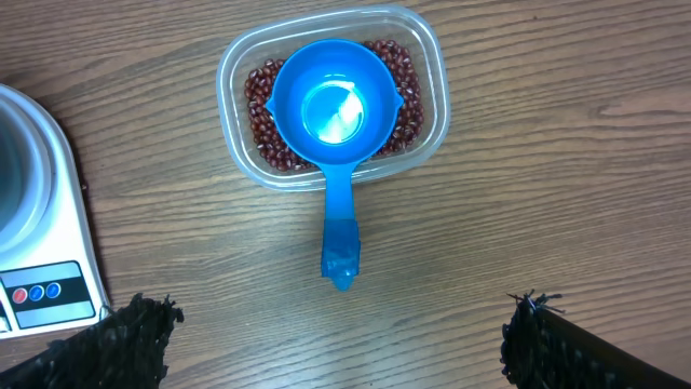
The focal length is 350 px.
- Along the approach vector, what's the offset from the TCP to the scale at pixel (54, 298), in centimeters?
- About 16.2 centimeters, forward only.
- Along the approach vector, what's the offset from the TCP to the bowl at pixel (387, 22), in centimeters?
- About 19.8 centimeters, forward only.
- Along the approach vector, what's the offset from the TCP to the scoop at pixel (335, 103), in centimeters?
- About 20.8 centimeters, forward only.
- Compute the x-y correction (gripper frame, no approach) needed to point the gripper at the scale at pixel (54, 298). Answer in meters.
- The gripper should go 0.251 meters left and 0.137 meters down.
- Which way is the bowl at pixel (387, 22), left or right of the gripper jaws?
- For the bowl at pixel (387, 22), it's right.
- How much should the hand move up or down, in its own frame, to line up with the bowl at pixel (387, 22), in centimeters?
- The up/down move of the end effector in its own frame that lines it up with the bowl at pixel (387, 22) is 7.8 centimeters up.
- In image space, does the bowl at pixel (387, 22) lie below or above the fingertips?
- The bowl at pixel (387, 22) appears above the fingertips in the photo.
